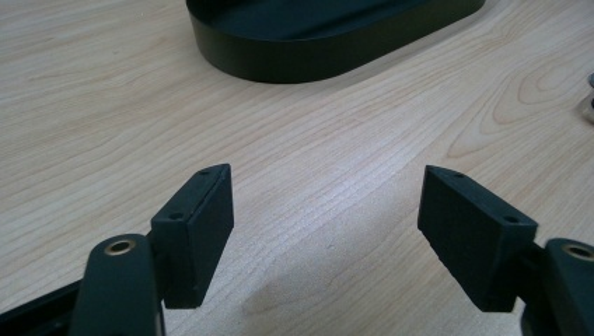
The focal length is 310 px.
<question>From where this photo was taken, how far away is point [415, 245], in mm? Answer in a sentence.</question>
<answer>Relative to the camera, point [415, 245] sits at a depth of 132mm.</answer>
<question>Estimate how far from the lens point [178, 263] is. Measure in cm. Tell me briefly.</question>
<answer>In this image, the depth of point [178, 263] is roughly 7.0cm.</answer>
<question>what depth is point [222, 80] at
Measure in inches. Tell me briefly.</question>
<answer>Point [222, 80] lies at roughly 8.3in from the camera.</answer>
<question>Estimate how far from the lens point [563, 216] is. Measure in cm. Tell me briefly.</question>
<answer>The z-distance from the camera to point [563, 216] is 14.0cm.</answer>
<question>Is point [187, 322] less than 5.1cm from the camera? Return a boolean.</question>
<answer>False</answer>
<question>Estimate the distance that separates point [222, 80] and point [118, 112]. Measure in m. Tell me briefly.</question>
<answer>The distance separating point [222, 80] and point [118, 112] is roughly 0.069m.</answer>
